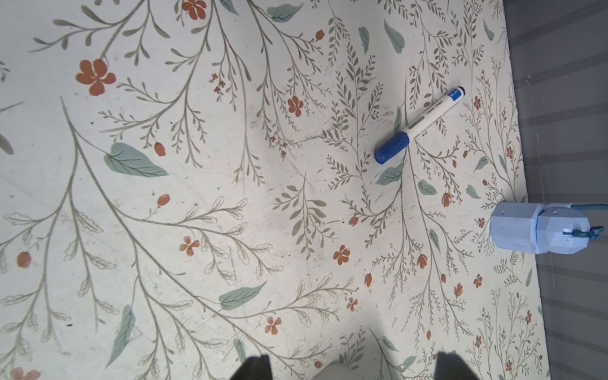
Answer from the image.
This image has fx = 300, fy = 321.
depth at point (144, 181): 20.7 centimetres
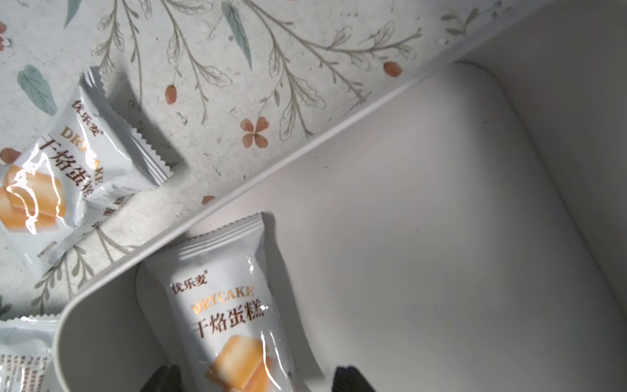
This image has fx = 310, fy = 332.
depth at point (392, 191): 14.7 centimetres
